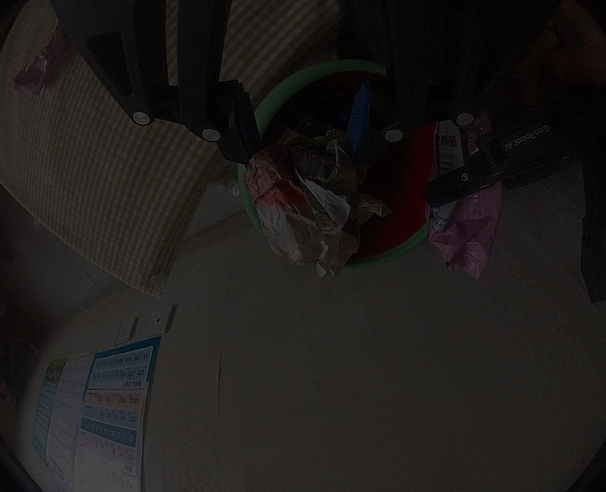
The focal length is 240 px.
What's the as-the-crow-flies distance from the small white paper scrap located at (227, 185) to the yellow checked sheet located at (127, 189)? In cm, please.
48.3

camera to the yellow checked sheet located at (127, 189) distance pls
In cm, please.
22.4

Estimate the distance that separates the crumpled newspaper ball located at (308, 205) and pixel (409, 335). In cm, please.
27.2

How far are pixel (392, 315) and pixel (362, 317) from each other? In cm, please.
4.5

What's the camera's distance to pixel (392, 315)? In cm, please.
31.7

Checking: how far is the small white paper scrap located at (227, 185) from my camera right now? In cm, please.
69.3

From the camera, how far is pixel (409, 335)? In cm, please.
28.3

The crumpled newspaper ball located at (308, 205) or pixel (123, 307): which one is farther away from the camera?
pixel (123, 307)

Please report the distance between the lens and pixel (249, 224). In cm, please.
68.8

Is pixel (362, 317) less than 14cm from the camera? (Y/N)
N.

